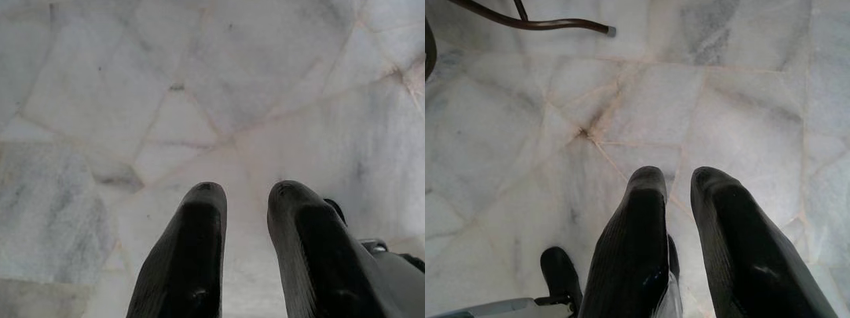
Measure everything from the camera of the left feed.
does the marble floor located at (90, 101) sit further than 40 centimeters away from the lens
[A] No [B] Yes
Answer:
B
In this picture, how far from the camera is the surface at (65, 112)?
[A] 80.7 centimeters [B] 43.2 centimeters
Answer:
A
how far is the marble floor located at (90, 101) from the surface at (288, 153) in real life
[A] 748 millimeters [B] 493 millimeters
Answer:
B
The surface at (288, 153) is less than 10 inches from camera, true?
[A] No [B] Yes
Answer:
A
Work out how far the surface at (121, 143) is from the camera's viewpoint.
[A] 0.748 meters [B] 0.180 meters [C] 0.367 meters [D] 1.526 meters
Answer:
A
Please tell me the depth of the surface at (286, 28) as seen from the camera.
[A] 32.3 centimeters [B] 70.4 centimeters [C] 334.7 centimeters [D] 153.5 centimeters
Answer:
B
